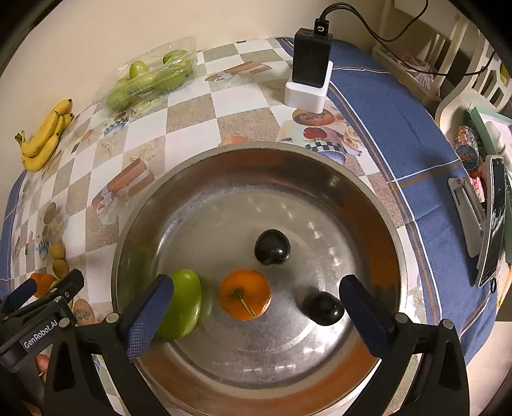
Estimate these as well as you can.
Q1. Assuming identical actual sizes, which would cover more pixels: the white block at (299, 96) or the orange at (249, 286)?
A1. the orange

Q2. Which would a tape measure from the camera show a bigger reading for, the white block at (299, 96) or the green mango at (182, 315)?
A2. the white block

Q3. If x increases rightward in the image, is the image x of the dark round fruit at (272, 244) minus the image x of the green mango at (182, 315) positive or negative?
A3. positive

